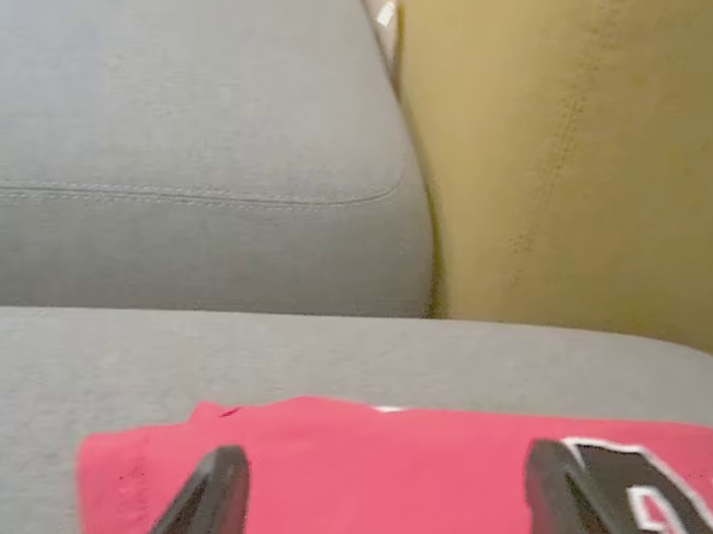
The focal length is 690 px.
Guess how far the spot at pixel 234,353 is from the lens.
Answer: 31.8 centimetres
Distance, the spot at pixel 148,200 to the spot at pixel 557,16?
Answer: 27.7 centimetres
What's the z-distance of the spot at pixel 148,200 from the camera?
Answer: 48.2 centimetres
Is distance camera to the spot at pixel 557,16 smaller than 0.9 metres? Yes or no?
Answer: yes
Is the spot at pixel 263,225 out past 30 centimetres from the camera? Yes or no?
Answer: yes
